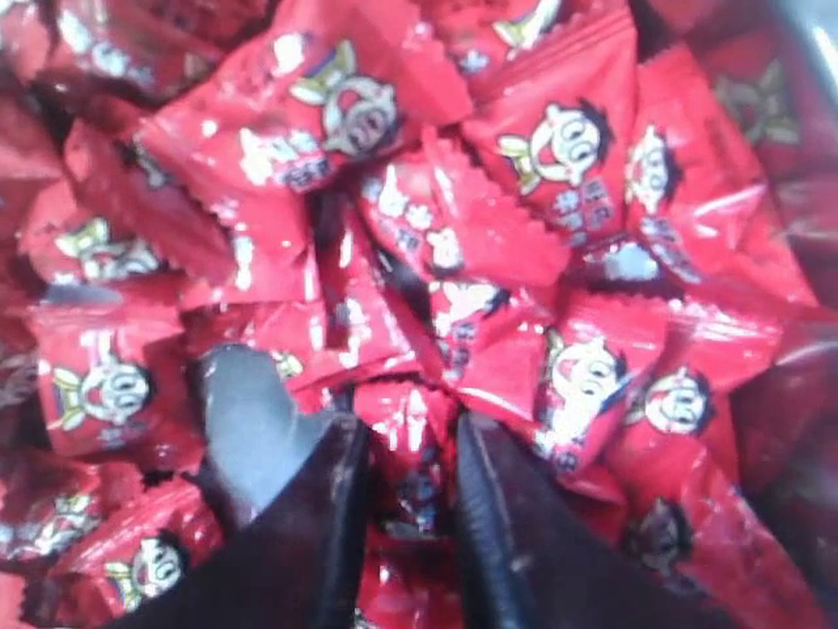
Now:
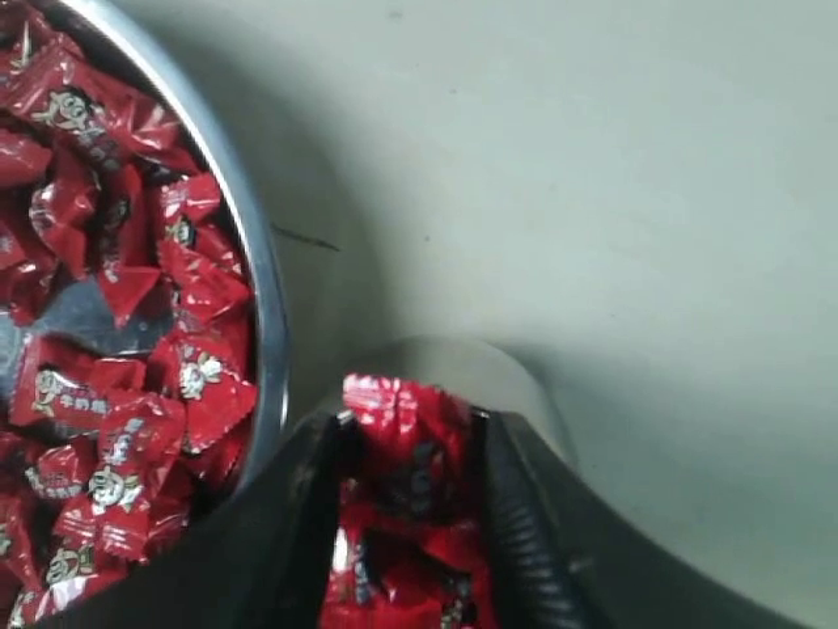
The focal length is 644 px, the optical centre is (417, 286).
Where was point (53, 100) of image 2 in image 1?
[547, 125]
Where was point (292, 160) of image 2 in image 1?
out of view
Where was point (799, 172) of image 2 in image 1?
out of view
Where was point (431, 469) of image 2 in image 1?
moved
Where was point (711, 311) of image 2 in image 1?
out of view
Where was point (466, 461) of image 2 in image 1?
moved
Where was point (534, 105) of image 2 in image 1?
out of view
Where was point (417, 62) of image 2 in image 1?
out of view
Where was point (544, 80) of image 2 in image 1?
out of view
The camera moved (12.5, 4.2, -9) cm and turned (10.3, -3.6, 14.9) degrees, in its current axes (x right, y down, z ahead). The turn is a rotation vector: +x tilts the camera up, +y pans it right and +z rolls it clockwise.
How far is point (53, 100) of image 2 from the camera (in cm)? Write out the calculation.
Same point in image 1: (547, 125)
Lens distortion: small
Corrected for the turn = (547, 125) rotated by (-10.3, 3.6, -14.9) degrees = (554, 209)
Parallax in x = 554 - 53 = 501 px
Pixels from centre = 554 - 417 = 137 px
Depth = (focal length · move right - pixels from centre · move ahead) / parallax = (644 · 12.5 - 137 · (-9)) / 501 = (8050 - (-1233)) / 501 = 9283 / 501 = 18.5 cm
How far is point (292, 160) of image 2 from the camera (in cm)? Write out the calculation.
Same point in image 1: out of view, so can't triangulate
Depth by eye ≈ 20.4 cm
